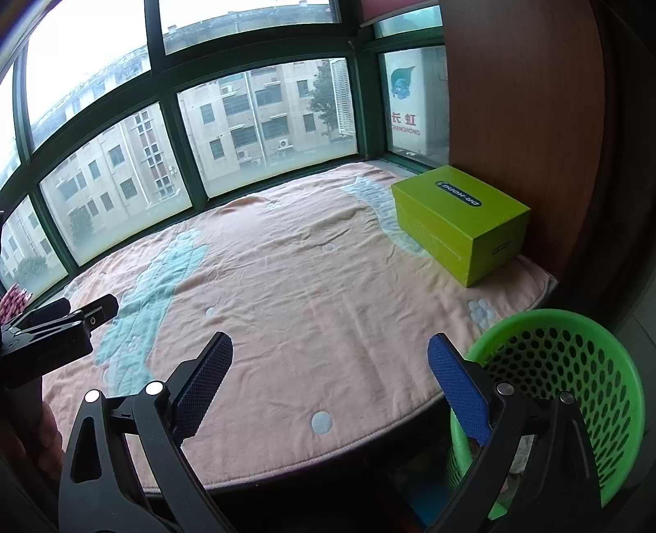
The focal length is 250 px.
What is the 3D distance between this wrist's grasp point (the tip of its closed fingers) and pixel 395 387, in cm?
15.6

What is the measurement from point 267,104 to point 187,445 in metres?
0.846

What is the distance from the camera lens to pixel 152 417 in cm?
4.9

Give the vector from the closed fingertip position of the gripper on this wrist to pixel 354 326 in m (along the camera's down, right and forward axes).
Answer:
(0.041, 0.029, 0.182)

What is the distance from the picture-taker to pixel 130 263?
0.554 m

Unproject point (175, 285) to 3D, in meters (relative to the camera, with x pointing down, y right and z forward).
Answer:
(0.041, -0.310, 0.439)

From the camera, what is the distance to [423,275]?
1.180 feet

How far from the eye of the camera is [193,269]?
1.562ft

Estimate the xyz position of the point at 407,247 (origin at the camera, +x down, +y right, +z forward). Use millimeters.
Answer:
(-30, 133, 420)

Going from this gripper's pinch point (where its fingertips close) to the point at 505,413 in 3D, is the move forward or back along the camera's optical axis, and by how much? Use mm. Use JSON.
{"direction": "back", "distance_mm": 76}

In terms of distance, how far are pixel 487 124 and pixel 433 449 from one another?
55.2 cm

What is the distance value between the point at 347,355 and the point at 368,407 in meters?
0.069

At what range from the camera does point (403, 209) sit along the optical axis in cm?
42.6

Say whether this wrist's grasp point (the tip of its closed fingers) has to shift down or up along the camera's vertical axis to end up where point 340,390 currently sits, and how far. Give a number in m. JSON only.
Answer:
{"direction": "down", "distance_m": 0.097}

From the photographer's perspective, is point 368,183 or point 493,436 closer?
point 493,436

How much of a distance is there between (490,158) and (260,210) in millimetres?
547

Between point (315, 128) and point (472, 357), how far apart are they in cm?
81.1

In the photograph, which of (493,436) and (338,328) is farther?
(338,328)

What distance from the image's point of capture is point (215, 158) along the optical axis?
0.686 m

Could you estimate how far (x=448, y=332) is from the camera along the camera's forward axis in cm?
27.5

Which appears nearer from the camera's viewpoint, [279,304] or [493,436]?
[493,436]

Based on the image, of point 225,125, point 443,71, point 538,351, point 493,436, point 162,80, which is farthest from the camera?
point 443,71

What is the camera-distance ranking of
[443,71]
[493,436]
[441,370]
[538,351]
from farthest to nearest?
[443,71] > [538,351] > [441,370] > [493,436]

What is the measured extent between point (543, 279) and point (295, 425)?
0.404 m

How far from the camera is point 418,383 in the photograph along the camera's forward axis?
233 mm

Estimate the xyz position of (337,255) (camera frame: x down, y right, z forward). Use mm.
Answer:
(-16, 13, 434)

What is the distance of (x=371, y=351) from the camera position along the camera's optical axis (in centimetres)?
27.8
